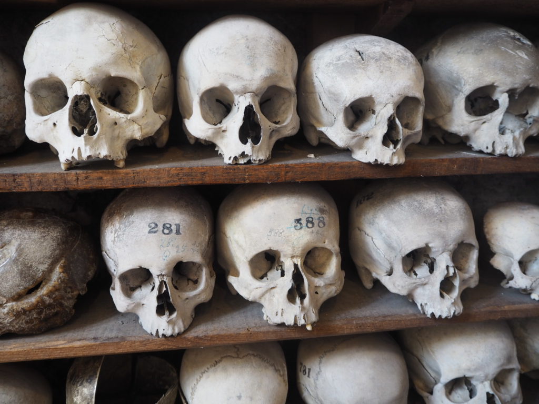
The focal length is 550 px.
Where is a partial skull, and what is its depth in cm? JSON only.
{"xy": [238, 88], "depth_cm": 60.9}
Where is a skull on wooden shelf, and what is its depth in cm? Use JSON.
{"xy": [159, 255], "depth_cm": 62.2}
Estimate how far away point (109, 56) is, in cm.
59.6
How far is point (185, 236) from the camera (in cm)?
63.7
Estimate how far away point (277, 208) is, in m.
0.650
